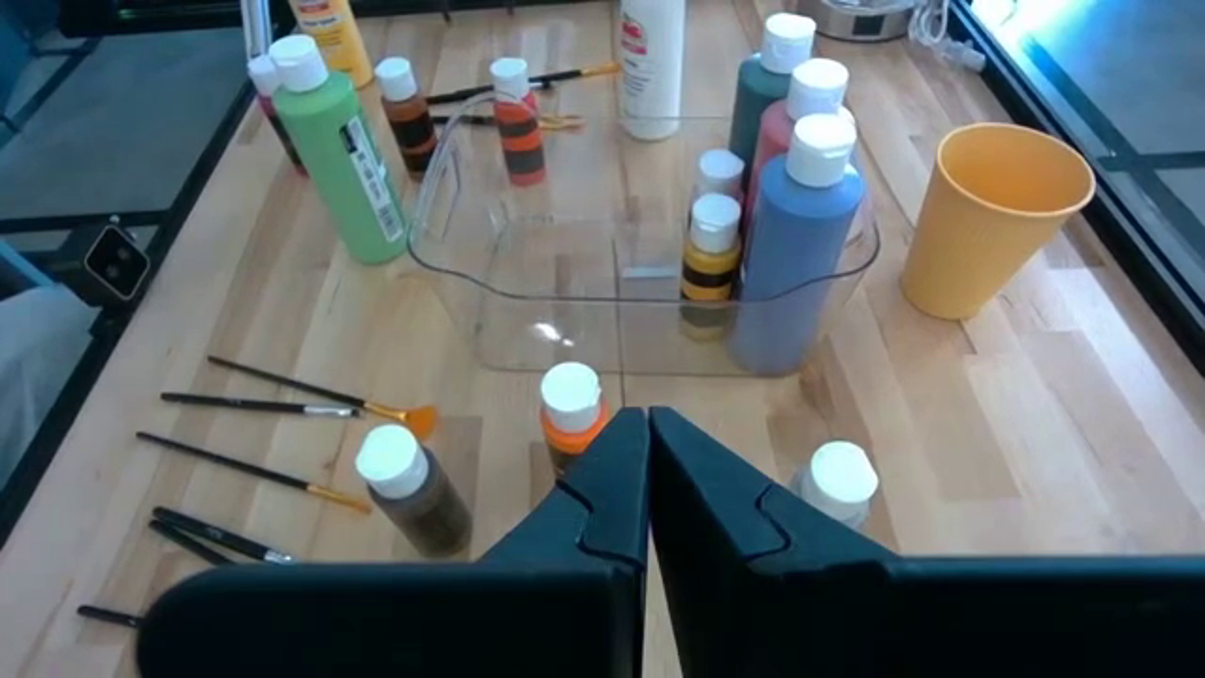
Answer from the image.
In image pixel coordinates, with x growing rightward, does the green paint bottle near (315,100) have a larger x value than the white bottle near (654,63)? Answer: no
If both were identical tools, which would look smaller to this wrist camera, the white bottle near (654,63) or the smooth white cap near (787,34)? Answer: the white bottle
If x increases rightward in the image, is the image x of the white bottle near (654,63) minus the image x of the green paint bottle near (315,100) negative or positive? Answer: positive
